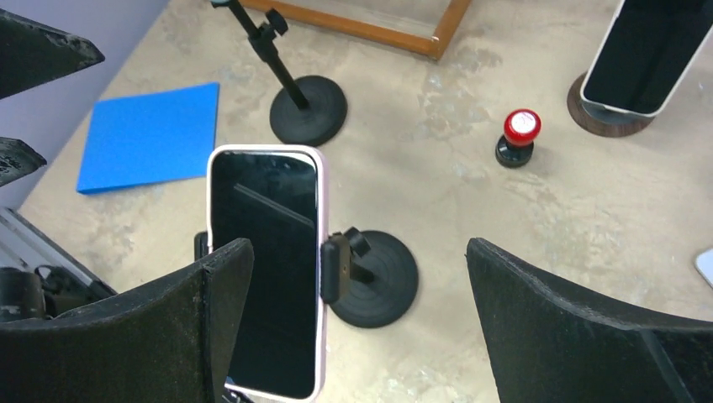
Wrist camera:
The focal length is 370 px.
If a person has spotted the phone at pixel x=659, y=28, is looking leftward in the picture the right advice for finding the red-topped knob? -> yes
If the phone is handed over to where the red-topped knob sits, which way does it travel in the image, right or left? -> left
